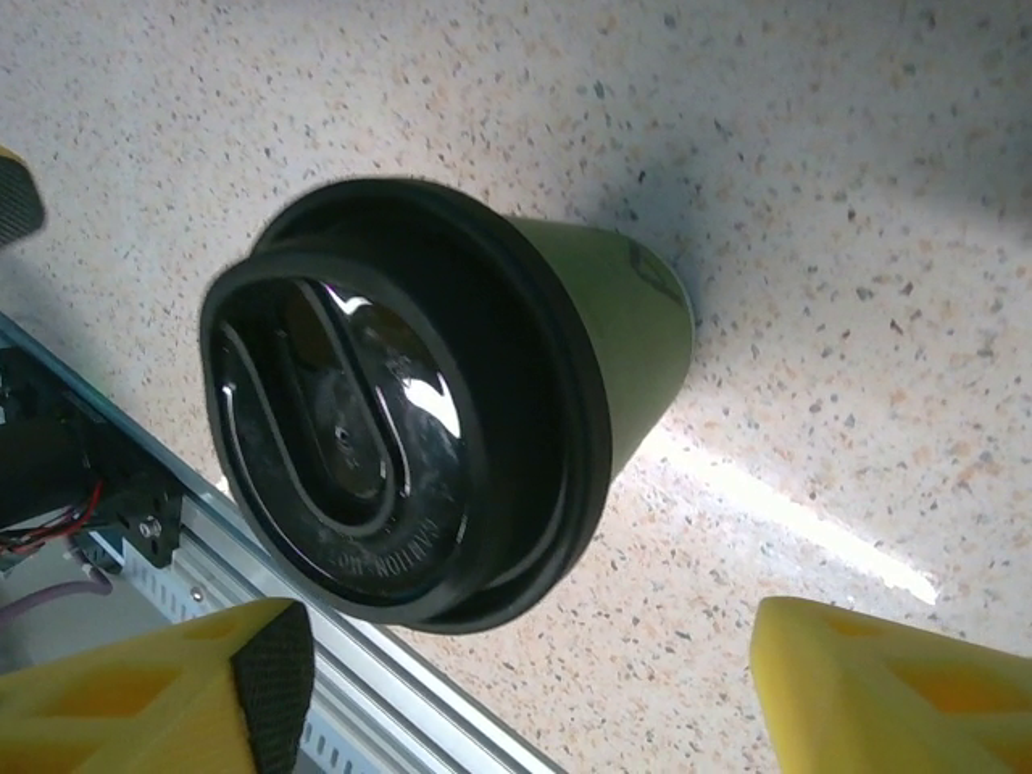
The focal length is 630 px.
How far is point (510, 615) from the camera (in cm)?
10.7
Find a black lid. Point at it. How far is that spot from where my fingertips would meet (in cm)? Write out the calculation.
Where the fingertips would meet: pixel (527, 628), depth ≈ 9.3 cm
Black lid: pixel (407, 399), depth ≈ 9.5 cm
Ahead = object depth − fingertip depth = 9.5 − 9.3 = 0.2 cm
Right of the fingertips ≈ -1.8 cm
Down from the fingertips ≈ -3.4 cm
Distance = √(ahead² + right² + down²) = √(0.2² + (-1.8)² + (-3.4)²) = 3.9 cm
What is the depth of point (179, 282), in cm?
32.8
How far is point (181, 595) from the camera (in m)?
0.414
